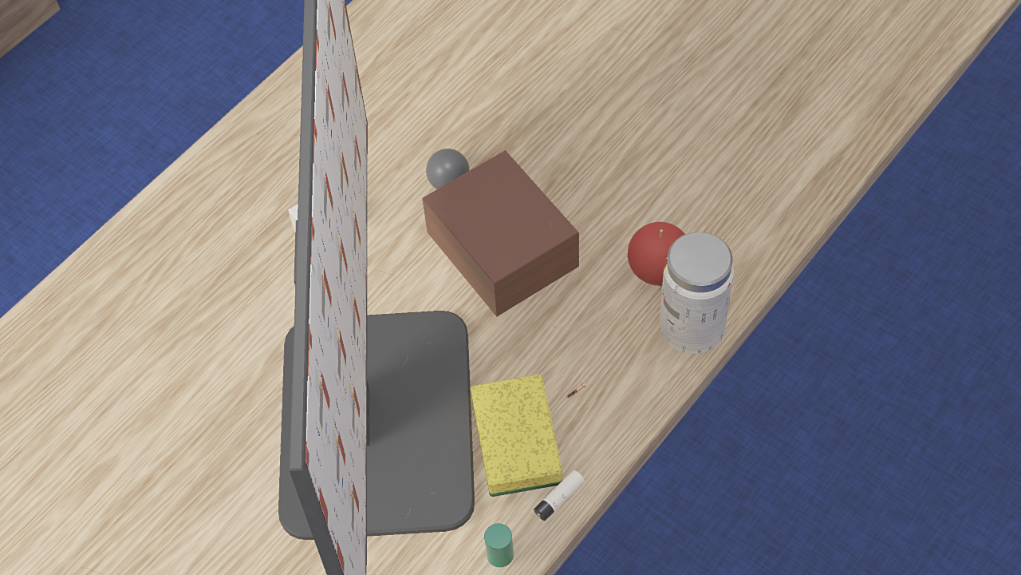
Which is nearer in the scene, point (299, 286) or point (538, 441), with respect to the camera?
point (299, 286)

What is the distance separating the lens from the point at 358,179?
4.309ft

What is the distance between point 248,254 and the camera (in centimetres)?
149.5

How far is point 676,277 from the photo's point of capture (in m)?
1.325

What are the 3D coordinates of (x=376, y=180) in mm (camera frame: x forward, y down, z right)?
(1538, -107, -133)

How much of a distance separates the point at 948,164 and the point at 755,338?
1.456 ft

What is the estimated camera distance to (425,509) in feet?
4.371

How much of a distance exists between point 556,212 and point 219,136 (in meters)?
0.375

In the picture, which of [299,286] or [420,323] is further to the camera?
[420,323]

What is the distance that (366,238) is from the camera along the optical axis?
135.7 centimetres

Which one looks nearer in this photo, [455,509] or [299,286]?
[299,286]

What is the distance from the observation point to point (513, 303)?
1446 millimetres

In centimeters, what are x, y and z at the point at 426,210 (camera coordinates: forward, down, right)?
(146.2, -7.3, -7.9)

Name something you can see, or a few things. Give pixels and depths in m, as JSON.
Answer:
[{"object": "monitor", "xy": [333, 348], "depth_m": 1.070}, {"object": "jar", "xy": [695, 292], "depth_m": 1.331}]

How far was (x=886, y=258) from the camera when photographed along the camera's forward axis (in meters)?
2.300

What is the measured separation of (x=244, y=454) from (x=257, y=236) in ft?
0.774

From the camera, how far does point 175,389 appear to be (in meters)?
1.417

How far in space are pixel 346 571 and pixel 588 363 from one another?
16.35 inches
